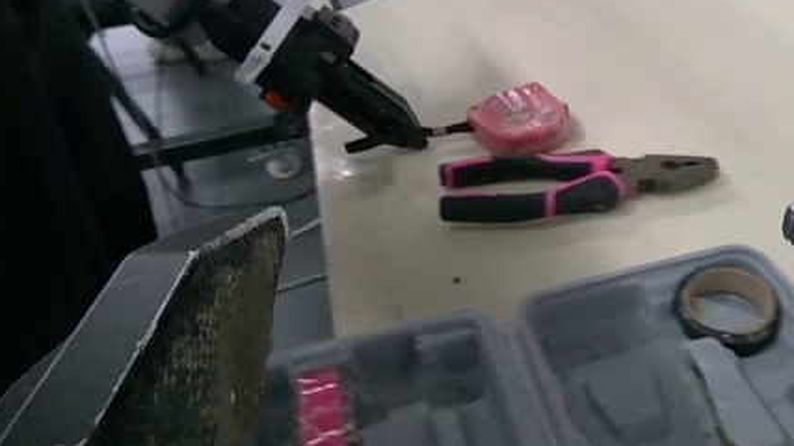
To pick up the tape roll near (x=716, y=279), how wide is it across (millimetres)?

42 mm

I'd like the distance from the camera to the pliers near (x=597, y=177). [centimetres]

38.8 cm

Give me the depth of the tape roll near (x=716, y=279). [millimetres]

321 mm

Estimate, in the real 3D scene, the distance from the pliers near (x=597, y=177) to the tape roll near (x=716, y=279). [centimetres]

9.1 cm

